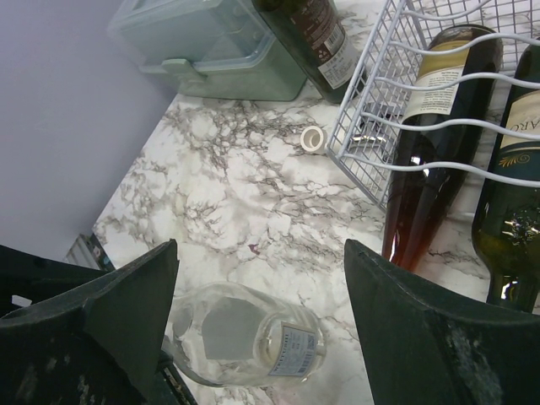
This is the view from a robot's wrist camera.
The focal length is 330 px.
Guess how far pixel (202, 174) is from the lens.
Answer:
0.640 meters
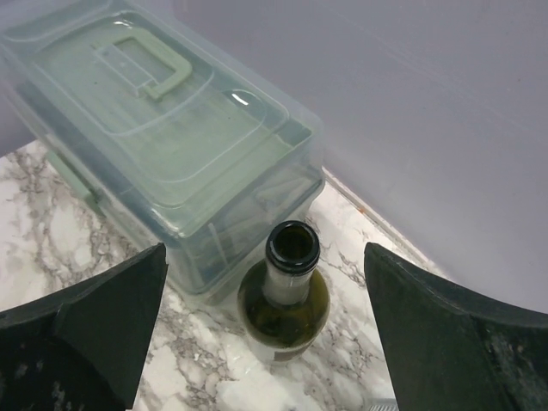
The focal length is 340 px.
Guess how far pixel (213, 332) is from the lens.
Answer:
0.425 meters
